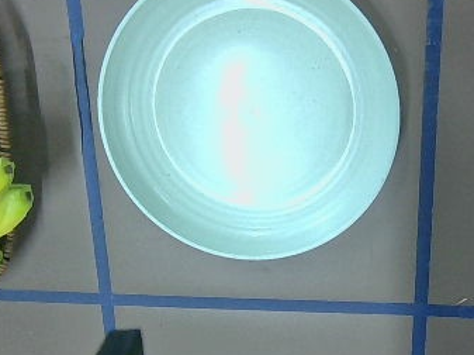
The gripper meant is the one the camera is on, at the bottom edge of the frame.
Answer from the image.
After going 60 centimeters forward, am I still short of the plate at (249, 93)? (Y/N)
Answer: N.
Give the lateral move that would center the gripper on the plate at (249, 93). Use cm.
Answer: 4.8 to the left
